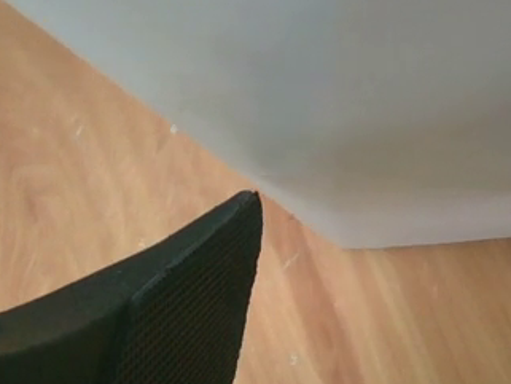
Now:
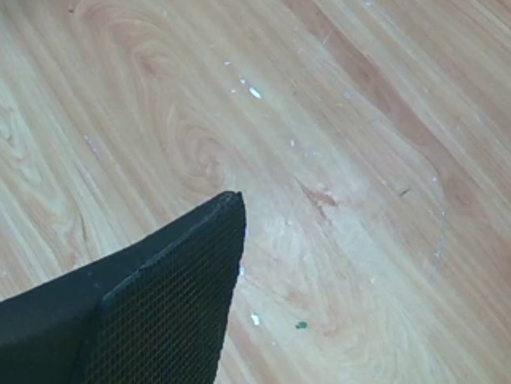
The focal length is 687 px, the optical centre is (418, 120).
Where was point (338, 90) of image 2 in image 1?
[282, 344]
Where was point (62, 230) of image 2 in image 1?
out of view
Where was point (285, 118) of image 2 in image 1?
hidden
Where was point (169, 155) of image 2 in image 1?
hidden
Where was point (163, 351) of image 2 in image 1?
on the gripper
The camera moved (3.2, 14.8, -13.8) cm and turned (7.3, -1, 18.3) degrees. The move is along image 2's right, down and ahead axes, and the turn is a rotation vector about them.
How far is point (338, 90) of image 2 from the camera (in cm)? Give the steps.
Same point in image 1: (282, 344)
Lens distortion: small
Corrected for the turn = (282, 344) rotated by (-7.3, 1, -18.3) degrees = (383, 475)
Shift in y = 475 - 90 = 385 px
Pixels from centre = 475 - 120 = 355 px
Depth = (focal length * move down - pixels from centre * move ahead) / shift = (687 * 14.8 - 355 * (-13.8)) / 385 = (10167.6 - (-4899)) / 385 = 15066.6 / 385 = 39.1 cm
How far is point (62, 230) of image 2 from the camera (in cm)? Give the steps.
Same point in image 1: out of view, so can't triangulate
Depth: about 38.5 cm
